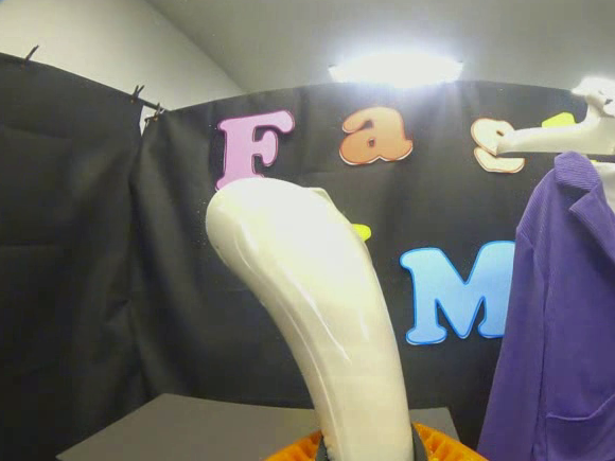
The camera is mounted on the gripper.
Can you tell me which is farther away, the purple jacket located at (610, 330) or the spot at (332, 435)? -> purple jacket located at (610, 330)
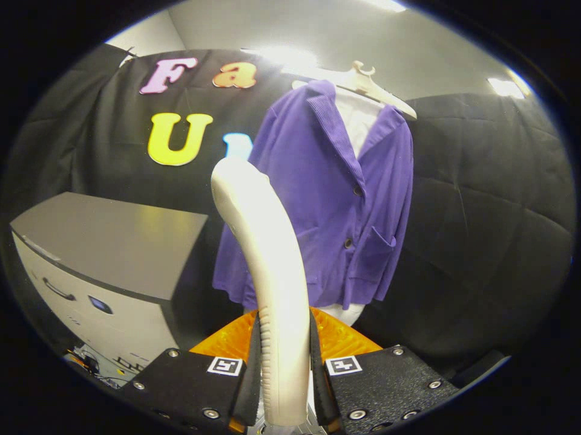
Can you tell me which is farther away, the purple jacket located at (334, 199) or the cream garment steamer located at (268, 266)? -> purple jacket
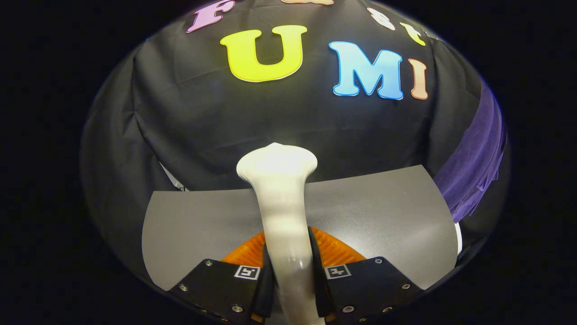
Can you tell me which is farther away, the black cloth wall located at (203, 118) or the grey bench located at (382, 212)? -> black cloth wall
